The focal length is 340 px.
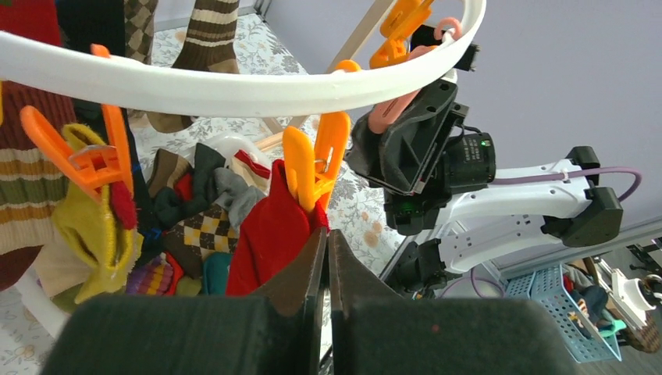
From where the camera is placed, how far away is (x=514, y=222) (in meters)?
0.54

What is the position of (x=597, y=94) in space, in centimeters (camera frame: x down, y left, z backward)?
(-18.8, -51.9, -64.9)

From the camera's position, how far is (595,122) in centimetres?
67.4

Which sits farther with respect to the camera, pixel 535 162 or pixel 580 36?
pixel 535 162

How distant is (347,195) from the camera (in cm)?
78.3

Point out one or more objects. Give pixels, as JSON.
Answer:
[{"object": "orange clip", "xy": [313, 168]}, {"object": "red sock", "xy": [269, 234]}]

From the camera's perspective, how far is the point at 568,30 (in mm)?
622

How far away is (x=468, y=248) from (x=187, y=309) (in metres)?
0.62

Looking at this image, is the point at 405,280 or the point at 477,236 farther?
the point at 405,280

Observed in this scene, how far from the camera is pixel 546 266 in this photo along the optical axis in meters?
0.87

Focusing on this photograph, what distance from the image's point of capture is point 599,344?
78.8cm

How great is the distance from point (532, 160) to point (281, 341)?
0.88 meters

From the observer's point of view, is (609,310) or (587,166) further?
(609,310)

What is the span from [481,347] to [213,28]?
46.8 centimetres

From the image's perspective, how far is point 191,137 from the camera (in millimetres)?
639

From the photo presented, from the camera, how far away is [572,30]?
2.033 feet

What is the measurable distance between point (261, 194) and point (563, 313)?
0.79 metres

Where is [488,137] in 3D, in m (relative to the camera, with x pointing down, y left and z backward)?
(-0.058, -0.169, -0.363)
